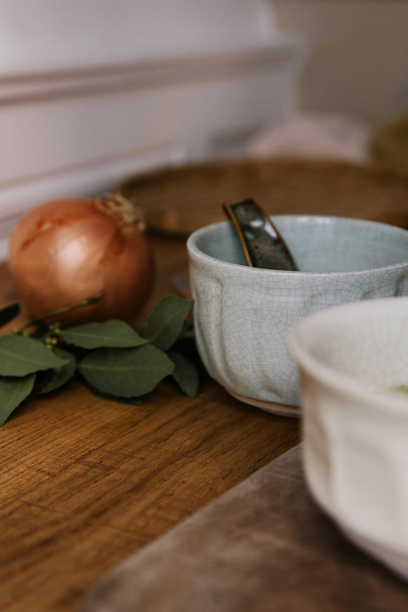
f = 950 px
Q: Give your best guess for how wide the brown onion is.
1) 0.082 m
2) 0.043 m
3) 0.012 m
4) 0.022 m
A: 1
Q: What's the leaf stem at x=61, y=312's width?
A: 0.004 m.
